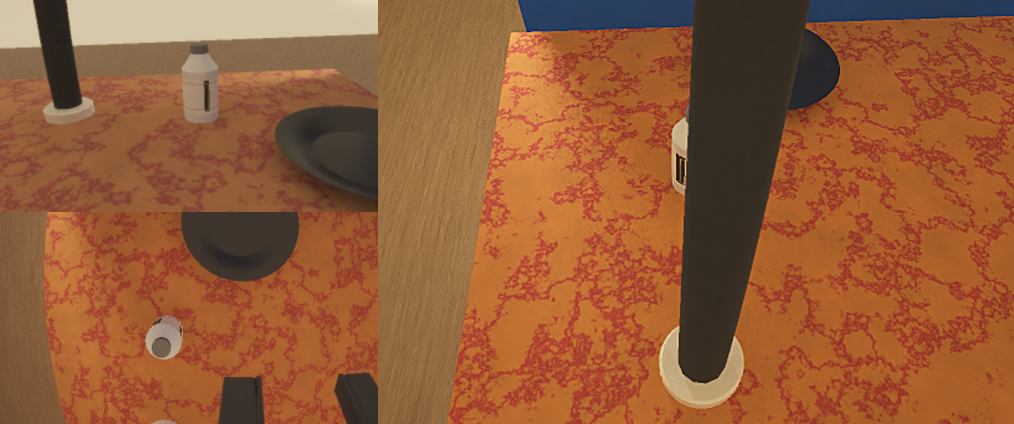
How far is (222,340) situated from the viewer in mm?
515

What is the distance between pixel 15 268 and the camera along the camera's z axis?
1.086 meters

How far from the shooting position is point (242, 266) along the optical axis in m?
0.478

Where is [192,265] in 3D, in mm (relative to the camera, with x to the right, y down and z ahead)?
(5, -104, 489)

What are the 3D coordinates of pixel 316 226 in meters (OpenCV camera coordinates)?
(0.276, -0.205, 0.472)

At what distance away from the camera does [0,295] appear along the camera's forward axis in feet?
3.634

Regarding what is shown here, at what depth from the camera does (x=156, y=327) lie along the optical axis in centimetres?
41.4

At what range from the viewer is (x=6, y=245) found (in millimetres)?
1065

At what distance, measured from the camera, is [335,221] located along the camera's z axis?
46.9cm

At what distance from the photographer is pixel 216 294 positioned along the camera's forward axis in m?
0.498

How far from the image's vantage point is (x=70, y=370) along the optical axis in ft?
1.727
